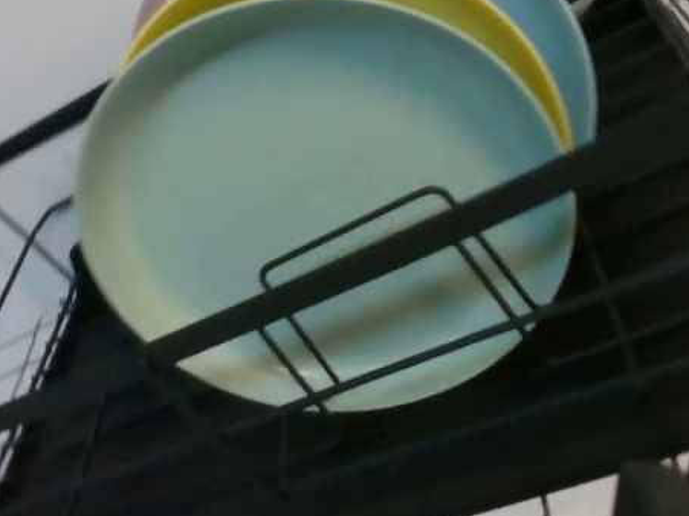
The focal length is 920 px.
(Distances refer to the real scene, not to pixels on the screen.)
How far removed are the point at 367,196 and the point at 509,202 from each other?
0.090 meters

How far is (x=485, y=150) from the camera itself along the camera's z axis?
31.2 cm

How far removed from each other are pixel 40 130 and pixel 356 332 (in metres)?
0.297

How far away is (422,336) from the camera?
0.353m

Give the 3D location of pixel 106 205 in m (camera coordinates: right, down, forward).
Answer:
(-0.092, -0.021, 0.355)

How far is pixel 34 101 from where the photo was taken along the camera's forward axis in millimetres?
569

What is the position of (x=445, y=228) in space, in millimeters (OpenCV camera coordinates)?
(28, -8, 260)

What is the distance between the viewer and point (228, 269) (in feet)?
1.187

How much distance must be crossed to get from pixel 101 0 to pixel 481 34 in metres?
0.296

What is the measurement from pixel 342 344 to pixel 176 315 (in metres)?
0.070

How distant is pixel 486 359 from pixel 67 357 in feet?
1.055

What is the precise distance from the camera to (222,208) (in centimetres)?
35.0

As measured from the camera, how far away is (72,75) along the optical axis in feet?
1.830

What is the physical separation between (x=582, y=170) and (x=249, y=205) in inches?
5.57

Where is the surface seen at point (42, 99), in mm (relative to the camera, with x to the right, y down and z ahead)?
(-187, -98, 568)

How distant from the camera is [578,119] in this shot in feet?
1.148

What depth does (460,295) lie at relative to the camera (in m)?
0.343

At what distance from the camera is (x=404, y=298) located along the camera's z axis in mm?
346
